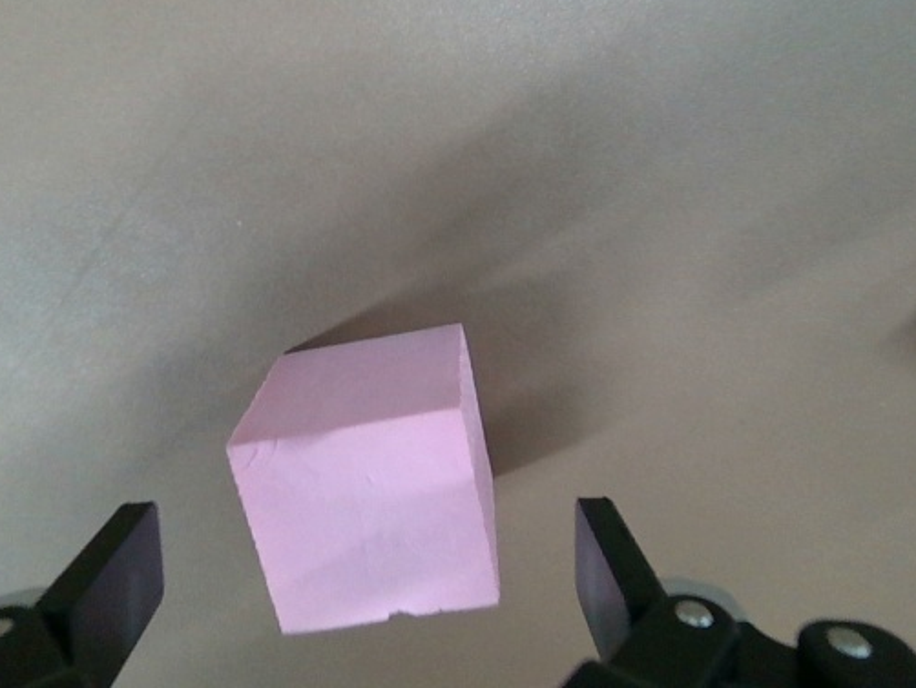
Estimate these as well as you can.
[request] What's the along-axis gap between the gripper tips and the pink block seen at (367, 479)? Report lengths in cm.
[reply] Along the gripper's pointing direction, the pink block seen at (367, 479) lies ahead of the fingertips by 1.0 centimeters.
